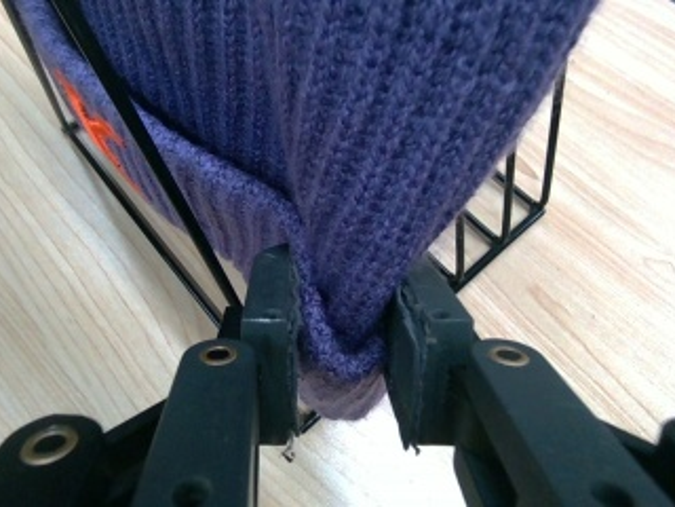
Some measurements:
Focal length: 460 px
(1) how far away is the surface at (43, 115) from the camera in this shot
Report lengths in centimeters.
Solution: 23.1 centimeters
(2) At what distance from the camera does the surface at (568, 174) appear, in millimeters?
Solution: 252 millimeters
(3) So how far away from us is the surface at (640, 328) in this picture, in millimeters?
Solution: 219 millimeters
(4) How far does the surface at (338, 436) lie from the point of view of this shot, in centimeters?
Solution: 18.3 centimeters
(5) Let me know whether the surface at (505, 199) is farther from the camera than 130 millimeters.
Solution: yes
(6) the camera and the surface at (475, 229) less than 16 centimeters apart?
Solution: no
